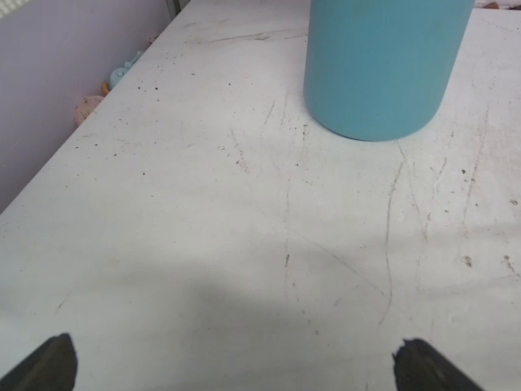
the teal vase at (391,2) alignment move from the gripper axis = right 79 millimetres / up 81 millimetres
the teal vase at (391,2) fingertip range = 171 millimetres
